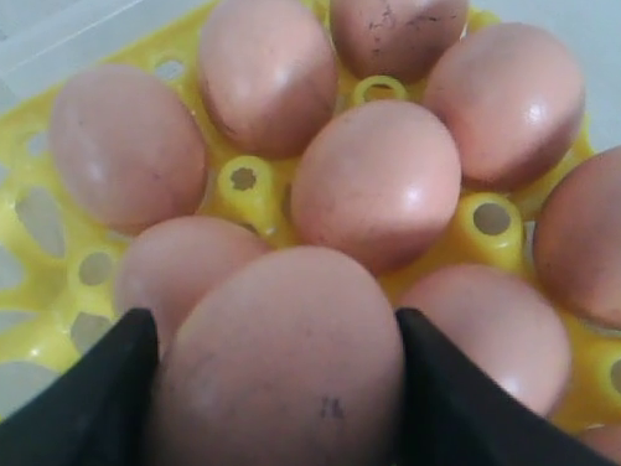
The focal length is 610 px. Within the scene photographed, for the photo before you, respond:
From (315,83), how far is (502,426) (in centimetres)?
11.7

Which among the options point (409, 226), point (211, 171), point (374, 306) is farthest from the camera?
point (211, 171)

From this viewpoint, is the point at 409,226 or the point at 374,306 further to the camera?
the point at 409,226

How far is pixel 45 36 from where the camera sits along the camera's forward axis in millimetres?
184

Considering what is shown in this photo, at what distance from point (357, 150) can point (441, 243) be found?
0.040m

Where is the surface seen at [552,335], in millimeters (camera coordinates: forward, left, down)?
(132, -50, 21)

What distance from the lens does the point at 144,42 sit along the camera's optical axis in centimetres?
20.8

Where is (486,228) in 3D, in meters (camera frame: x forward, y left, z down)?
(0.169, -0.048, -0.001)

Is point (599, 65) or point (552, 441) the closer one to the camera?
point (552, 441)

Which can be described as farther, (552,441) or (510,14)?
(510,14)

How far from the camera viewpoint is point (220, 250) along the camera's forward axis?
14.7 cm

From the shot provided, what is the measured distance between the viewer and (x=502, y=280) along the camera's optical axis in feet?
0.448

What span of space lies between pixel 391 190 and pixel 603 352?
2.50 inches

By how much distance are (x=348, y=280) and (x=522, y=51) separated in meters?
0.090

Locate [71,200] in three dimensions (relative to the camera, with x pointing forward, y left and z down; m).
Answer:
(0.182, 0.073, -0.010)

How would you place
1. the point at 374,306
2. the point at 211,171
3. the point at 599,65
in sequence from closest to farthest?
1. the point at 374,306
2. the point at 211,171
3. the point at 599,65

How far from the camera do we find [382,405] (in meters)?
0.093

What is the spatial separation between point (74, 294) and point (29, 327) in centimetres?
2.1

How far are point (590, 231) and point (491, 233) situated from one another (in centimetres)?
2.6

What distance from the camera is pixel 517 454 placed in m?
0.075

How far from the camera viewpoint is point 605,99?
9.23 inches

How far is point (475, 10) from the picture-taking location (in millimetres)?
197

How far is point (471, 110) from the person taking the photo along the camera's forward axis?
159 millimetres
